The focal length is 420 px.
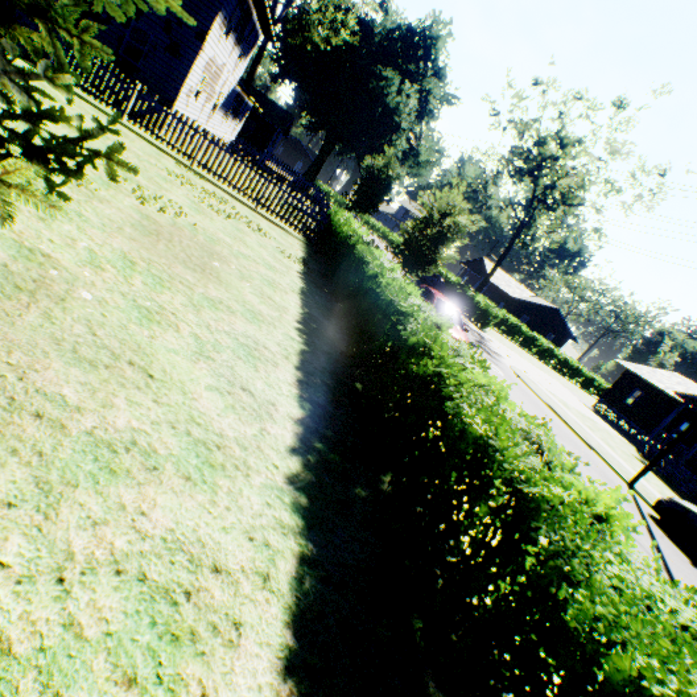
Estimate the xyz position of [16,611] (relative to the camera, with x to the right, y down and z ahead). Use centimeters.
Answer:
(-170, 134, 214)

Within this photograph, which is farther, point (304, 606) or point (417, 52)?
point (417, 52)

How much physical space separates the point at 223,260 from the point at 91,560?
7456mm

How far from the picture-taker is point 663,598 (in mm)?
2858

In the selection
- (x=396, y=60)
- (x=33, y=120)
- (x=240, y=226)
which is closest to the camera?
(x=33, y=120)

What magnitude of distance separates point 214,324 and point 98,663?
4.60 m

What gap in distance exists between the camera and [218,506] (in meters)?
3.51

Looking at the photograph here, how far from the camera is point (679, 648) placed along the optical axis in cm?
221

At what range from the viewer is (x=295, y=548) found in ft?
12.0

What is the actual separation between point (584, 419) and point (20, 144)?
29.4m

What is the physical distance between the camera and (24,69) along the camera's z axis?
11.1 feet

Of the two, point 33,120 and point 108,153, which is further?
point 108,153

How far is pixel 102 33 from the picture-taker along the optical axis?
60.2 ft

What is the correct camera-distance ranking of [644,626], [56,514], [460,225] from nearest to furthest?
[644,626]
[56,514]
[460,225]

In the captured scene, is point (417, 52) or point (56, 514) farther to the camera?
point (417, 52)

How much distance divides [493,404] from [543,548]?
1635 mm

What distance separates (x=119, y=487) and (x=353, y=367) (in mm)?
5219

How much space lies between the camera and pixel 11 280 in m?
4.20

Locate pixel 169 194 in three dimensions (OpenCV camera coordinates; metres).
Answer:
(-4.90, -4.20, 11.13)

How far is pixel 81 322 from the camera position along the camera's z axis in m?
4.35

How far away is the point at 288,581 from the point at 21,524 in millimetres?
1874

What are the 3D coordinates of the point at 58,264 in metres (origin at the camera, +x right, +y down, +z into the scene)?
(-3.56, -1.03, 4.99)

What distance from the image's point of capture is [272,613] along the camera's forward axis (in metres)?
3.04
